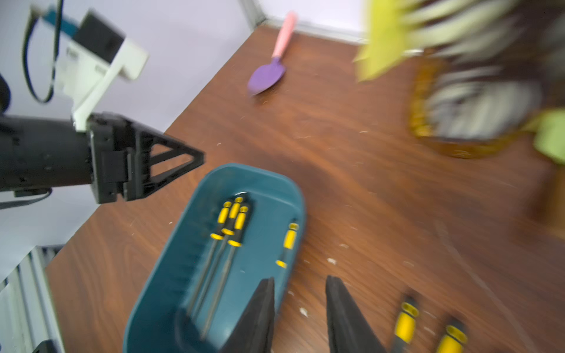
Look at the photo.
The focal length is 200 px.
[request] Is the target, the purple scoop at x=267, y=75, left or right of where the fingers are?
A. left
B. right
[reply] A
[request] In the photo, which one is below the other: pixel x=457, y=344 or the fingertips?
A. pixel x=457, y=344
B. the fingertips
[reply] A
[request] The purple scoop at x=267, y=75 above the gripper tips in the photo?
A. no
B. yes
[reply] B
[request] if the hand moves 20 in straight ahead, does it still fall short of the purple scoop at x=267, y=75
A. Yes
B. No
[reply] B
